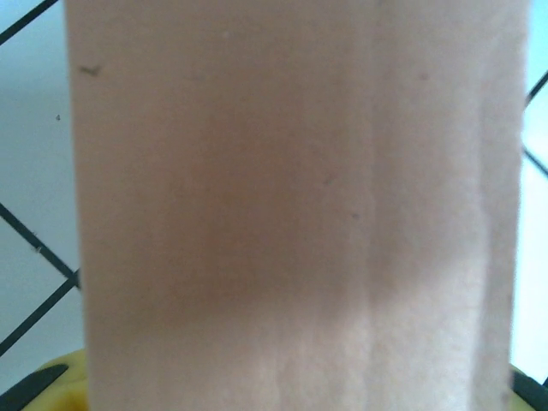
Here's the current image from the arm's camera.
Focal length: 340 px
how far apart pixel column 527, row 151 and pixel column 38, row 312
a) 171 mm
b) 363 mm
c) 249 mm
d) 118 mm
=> c)
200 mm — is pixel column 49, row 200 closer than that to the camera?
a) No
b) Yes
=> b)
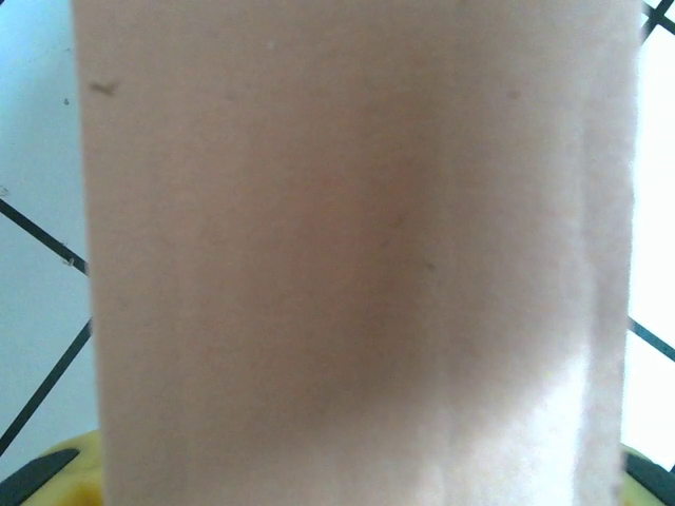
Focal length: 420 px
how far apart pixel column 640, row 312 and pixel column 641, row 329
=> 6 mm.
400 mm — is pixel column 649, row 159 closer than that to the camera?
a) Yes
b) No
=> a)
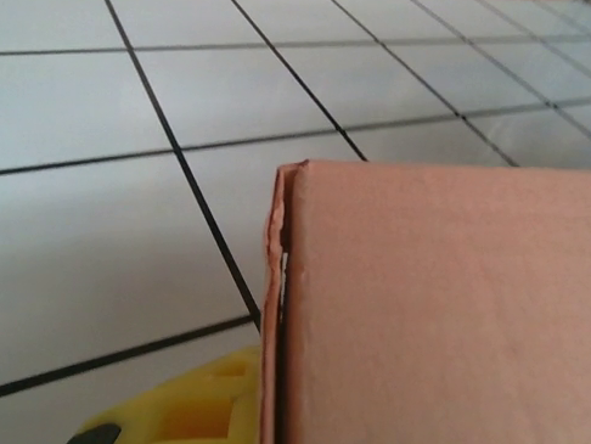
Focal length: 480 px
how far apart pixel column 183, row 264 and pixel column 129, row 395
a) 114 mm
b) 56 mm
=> b)
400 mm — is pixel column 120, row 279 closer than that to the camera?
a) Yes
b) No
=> a)
